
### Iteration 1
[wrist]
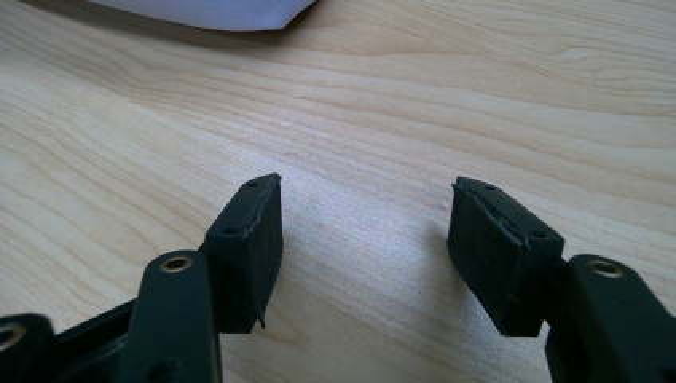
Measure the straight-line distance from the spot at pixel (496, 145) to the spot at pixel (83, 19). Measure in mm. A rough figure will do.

roughly 192 mm


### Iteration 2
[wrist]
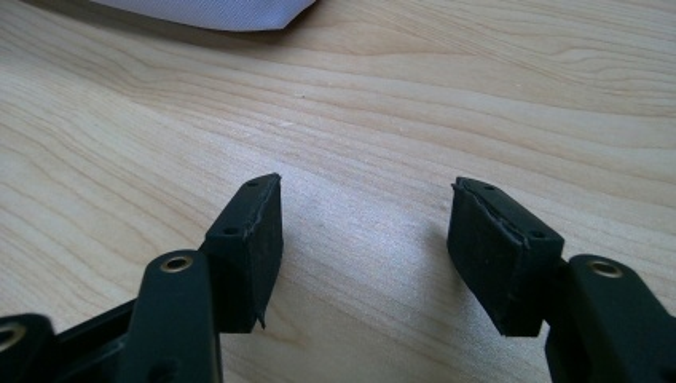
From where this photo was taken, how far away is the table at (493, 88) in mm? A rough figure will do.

roughly 141 mm

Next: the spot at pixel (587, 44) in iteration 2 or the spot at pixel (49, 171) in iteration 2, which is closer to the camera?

the spot at pixel (49, 171) in iteration 2

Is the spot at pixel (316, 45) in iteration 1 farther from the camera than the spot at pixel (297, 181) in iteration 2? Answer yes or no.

yes

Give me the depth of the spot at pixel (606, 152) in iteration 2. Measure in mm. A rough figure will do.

roughly 126 mm

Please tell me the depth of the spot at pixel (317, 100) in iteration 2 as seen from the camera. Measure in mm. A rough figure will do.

roughly 137 mm

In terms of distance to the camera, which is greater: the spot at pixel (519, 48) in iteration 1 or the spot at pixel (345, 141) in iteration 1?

the spot at pixel (519, 48) in iteration 1

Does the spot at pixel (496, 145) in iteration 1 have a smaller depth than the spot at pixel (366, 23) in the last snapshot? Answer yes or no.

yes

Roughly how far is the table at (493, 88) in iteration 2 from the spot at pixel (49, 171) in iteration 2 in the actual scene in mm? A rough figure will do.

roughly 169 mm

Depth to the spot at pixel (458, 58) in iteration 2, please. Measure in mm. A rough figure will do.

roughly 150 mm

